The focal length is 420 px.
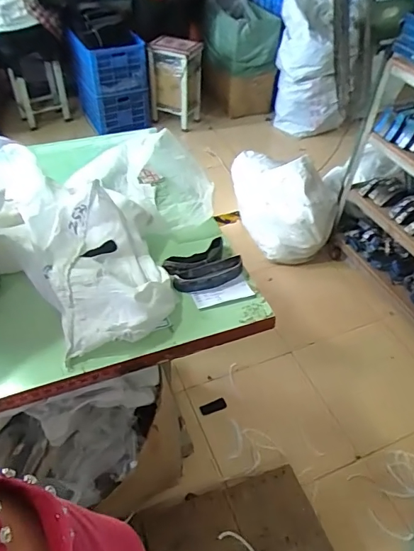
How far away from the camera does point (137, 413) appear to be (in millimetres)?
1122

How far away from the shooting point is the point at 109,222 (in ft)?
3.54

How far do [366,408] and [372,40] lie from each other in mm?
1603

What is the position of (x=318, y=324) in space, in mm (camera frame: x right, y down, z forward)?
(526, 229, 1984)

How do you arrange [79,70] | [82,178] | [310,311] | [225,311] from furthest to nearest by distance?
1. [79,70]
2. [310,311]
3. [82,178]
4. [225,311]

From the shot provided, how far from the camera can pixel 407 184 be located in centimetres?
194.9

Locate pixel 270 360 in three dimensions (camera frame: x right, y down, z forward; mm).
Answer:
(271, 366, 1802)

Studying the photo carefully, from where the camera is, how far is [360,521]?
141.3 cm

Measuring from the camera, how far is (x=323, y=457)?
5.078 ft

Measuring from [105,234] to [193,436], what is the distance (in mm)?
889

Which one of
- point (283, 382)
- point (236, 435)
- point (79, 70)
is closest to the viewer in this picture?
point (236, 435)

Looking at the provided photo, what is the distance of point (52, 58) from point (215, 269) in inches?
72.64

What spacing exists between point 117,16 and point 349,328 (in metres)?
2.01

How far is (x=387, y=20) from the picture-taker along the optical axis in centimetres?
178.9

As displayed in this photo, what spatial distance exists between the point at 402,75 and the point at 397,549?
1660mm

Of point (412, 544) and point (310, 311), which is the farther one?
point (310, 311)

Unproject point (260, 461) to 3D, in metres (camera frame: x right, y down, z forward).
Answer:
(0.193, 0.670, 1.516)

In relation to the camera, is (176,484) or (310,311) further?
(310,311)

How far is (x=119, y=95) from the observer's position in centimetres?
253.0

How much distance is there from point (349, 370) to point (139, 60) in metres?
1.99

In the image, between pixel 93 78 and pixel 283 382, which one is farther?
pixel 93 78

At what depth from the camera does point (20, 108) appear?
254.3cm

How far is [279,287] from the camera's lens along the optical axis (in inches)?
83.70
